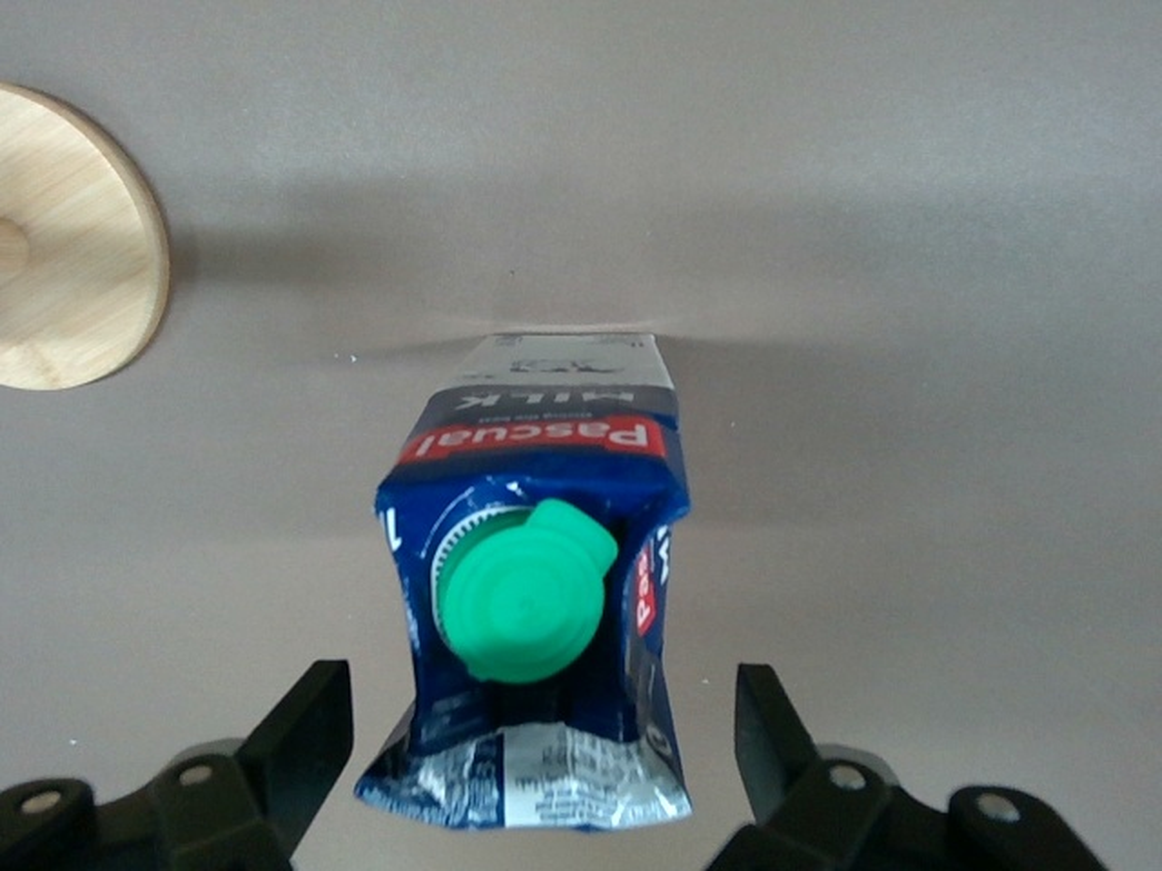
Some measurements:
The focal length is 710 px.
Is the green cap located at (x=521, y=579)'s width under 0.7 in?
no
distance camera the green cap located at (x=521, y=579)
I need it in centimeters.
12.6 cm
